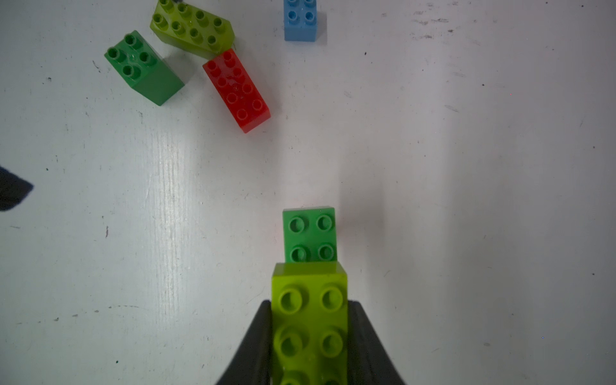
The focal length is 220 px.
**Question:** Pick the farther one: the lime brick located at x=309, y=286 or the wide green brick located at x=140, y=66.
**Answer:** The wide green brick is deeper.

